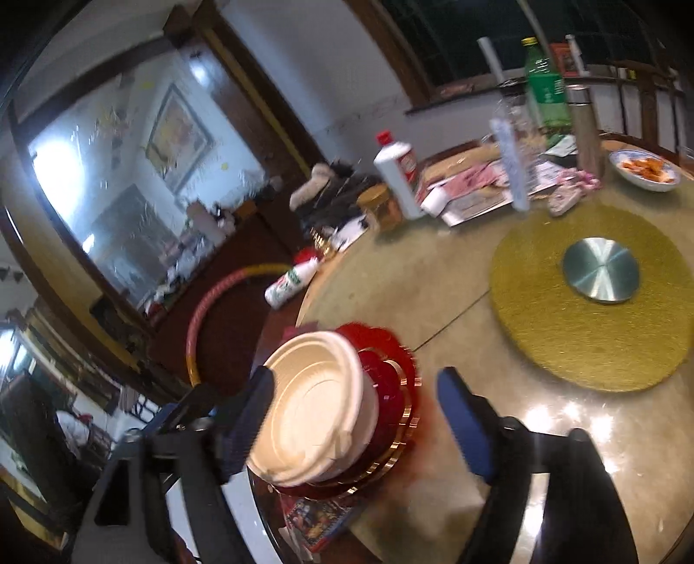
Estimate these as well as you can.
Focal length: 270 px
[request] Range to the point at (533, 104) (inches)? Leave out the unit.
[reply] 19
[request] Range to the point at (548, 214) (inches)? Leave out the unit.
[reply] 14
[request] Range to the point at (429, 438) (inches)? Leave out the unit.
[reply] 10
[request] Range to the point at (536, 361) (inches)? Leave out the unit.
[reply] 9
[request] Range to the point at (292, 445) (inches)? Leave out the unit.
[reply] 9
